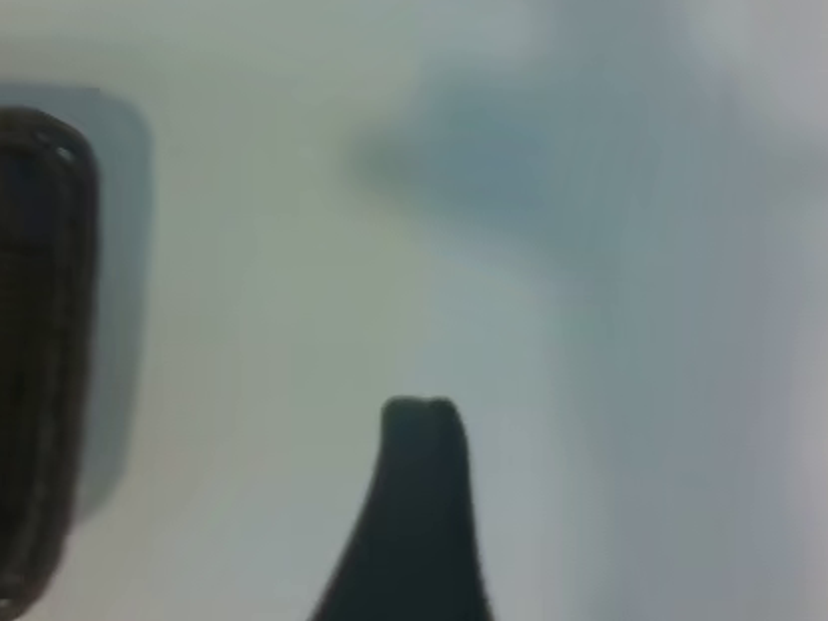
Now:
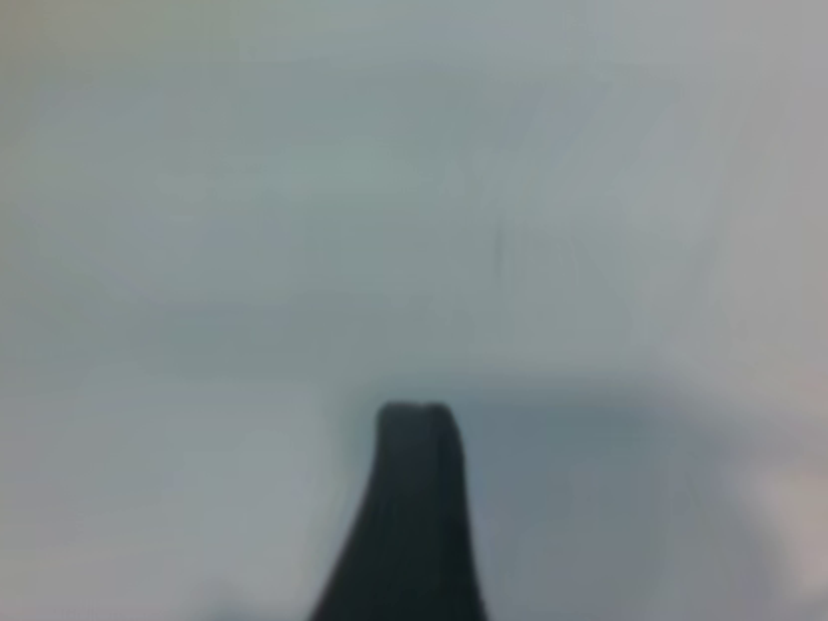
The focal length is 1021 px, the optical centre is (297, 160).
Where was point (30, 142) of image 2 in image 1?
[103, 577]
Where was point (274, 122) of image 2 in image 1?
[310, 554]
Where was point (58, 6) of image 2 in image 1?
[121, 411]
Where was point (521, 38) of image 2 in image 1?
[532, 460]
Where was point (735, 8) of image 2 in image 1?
[731, 428]
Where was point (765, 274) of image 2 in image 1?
out of view
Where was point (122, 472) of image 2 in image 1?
out of view
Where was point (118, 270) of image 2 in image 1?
out of view
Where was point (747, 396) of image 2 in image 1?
out of view
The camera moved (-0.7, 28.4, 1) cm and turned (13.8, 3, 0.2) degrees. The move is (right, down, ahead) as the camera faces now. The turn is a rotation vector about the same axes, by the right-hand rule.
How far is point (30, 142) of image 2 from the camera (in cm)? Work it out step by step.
Match in image 1: (103, 577)
Lens distortion: small
Without the rotation = (103, 577) rotated by (-13.8, -3, -0.2) degrees = (16, 911)
Disparity in y = 911 - 142 = 769 px
Pixels from centre = 911 - 160 = 751 px
Depth = (focal length × move down - pixels from centre × move ahead) / disparity = (1021 × 28.4 - 751 × 1) / 769 = (28996.4 - 751) / 769 = 28245.4 / 769 = 36.7 cm
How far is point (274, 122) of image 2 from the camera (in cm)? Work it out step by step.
Match in image 1: (310, 554)
Lens distortion: small
Without the rotation = (310, 554) rotated by (-13.8, -3, -0.2) degrees = (256, 873)
Disparity in y = 873 - 122 = 751 px
Pixels from centre = 873 - 160 = 713 px
Depth = (focal length × move down - pixels from centre × move ahead) / disparity = (1021 × 28.4 - 713 × 1) / 751 = (28996.4 - 713) / 751 = 28283.4 / 751 = 37.7 cm
